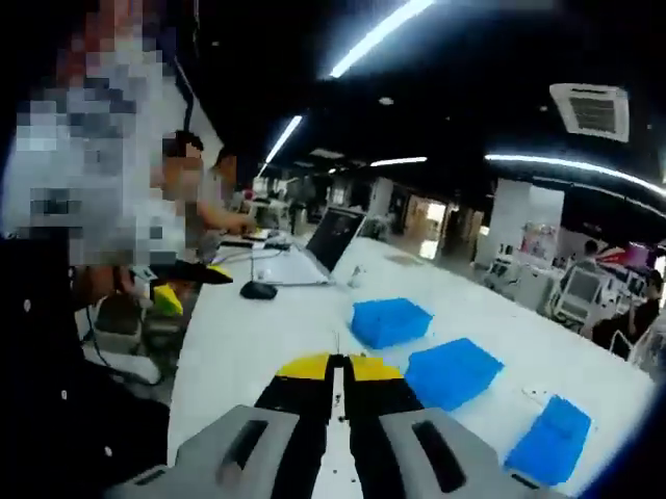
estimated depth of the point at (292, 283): 66.4 cm
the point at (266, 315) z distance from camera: 47.2 cm
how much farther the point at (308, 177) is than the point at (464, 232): 73.9 cm
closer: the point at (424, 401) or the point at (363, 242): the point at (424, 401)
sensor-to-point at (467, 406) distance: 24.7 cm
